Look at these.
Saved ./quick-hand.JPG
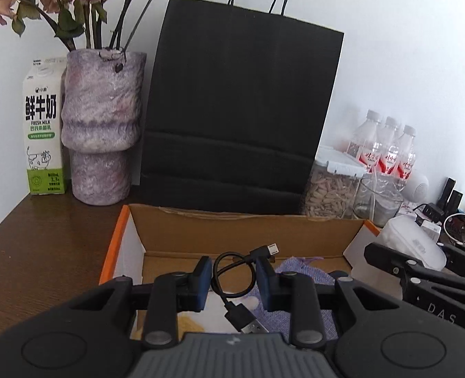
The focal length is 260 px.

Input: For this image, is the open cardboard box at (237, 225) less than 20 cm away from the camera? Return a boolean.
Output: False
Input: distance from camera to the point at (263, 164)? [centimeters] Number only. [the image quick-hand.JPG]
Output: 37.8
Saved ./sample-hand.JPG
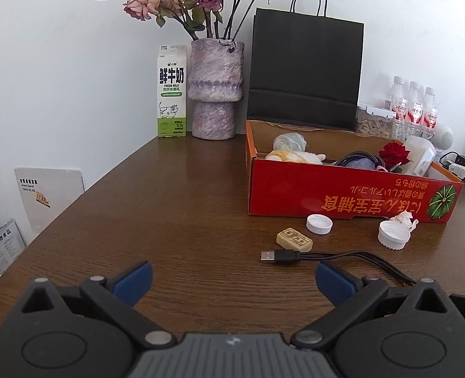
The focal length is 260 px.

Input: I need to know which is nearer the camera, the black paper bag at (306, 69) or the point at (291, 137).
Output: point at (291, 137)
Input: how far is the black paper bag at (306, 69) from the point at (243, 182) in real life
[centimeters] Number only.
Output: 32.2
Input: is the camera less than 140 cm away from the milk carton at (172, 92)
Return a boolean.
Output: True
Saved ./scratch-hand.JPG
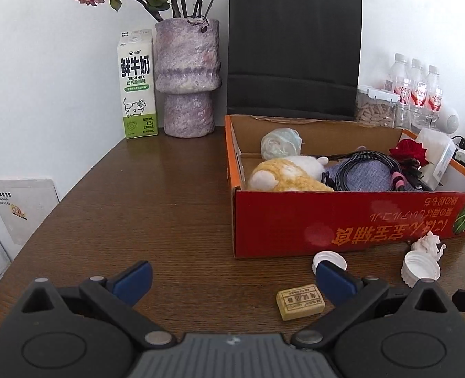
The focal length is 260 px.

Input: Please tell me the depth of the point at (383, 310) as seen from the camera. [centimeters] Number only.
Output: 7.5
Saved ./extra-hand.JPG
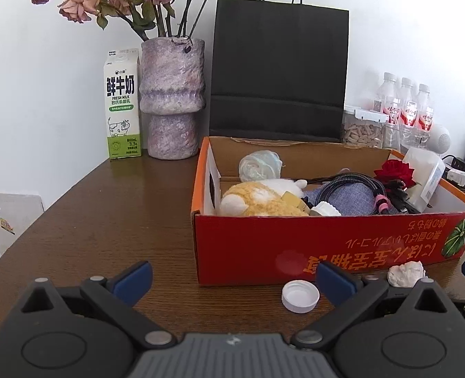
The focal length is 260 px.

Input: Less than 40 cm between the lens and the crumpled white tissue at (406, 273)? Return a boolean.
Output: True
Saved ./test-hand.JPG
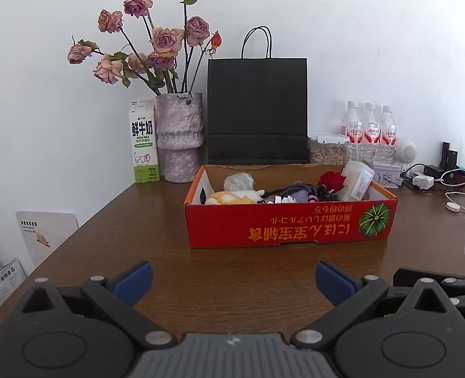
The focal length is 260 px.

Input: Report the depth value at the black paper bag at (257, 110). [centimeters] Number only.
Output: 62.0
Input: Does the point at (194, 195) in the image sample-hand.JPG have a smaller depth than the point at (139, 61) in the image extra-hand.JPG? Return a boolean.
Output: True
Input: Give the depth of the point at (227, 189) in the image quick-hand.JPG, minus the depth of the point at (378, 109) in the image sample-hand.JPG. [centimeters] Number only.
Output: -13.0
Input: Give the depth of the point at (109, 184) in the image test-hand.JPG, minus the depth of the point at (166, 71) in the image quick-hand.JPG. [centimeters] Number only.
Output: 51.9
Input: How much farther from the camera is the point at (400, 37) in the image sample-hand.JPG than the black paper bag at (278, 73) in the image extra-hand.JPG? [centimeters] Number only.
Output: 9.0
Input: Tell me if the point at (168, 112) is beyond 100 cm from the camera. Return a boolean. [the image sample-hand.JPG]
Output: False
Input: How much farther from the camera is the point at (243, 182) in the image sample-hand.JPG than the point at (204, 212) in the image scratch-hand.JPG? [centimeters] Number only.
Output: 10.8
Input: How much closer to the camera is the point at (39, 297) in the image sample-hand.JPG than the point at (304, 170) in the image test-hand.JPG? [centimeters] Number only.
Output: 49.1
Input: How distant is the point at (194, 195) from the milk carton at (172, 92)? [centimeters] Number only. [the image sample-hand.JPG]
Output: 34.6
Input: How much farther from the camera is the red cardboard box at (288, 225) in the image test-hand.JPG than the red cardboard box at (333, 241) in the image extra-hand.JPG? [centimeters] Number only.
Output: 17.1
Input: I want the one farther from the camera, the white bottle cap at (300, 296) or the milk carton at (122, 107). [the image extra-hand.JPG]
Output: milk carton
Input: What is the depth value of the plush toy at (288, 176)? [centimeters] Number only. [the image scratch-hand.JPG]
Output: 24.0
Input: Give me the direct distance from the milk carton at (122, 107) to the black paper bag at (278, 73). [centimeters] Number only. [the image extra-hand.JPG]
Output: 31.1
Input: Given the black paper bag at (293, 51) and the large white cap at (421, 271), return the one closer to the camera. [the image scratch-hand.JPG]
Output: large white cap
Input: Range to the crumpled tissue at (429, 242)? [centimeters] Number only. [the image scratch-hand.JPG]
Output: 20.1
